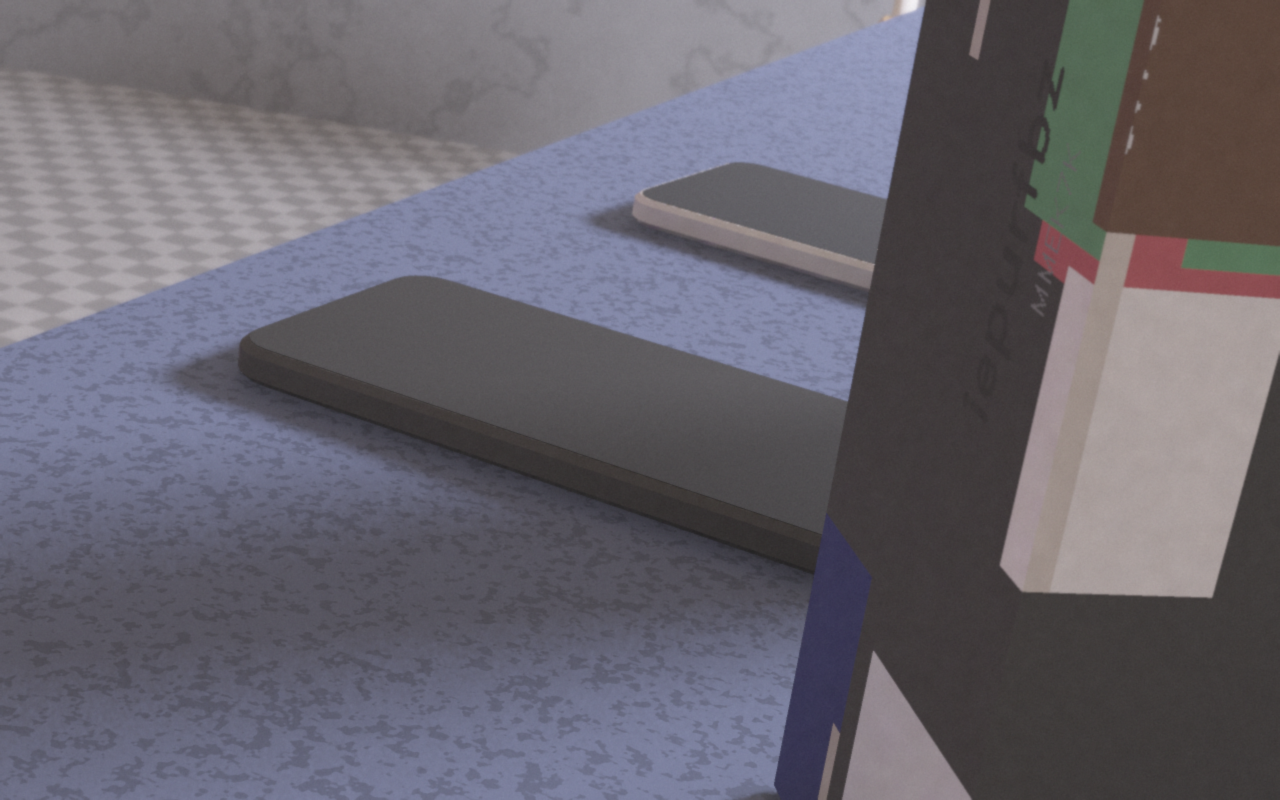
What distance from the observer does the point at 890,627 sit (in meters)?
0.256

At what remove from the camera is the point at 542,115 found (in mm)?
3395

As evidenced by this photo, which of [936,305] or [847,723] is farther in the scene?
[847,723]

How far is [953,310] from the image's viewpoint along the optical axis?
0.241 metres

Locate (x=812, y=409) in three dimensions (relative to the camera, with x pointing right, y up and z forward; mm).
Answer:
(38, -2, 430)

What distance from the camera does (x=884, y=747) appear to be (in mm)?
255

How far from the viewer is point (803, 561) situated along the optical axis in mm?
369

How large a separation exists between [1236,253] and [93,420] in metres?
0.249

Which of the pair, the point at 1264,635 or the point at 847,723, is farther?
the point at 847,723

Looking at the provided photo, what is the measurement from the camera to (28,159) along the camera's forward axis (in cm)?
295.8

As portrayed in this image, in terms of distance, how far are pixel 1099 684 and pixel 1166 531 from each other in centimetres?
2.0

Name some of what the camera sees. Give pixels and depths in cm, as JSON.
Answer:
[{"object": "phone", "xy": [570, 408], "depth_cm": 40.9}]

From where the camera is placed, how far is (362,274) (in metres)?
0.499

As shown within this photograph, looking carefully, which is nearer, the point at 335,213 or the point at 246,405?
the point at 246,405

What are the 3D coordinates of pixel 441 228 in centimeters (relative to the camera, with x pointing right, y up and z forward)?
(-5.5, 4.7, 54.6)

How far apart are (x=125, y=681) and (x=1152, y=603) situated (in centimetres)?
15.7

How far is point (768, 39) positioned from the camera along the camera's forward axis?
3.310m
